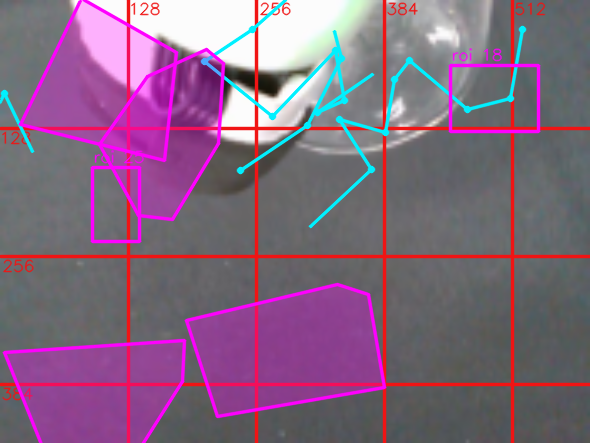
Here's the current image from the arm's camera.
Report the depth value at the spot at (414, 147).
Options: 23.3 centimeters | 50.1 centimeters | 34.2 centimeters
23.3 centimeters
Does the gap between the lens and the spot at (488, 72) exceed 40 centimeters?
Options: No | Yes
No
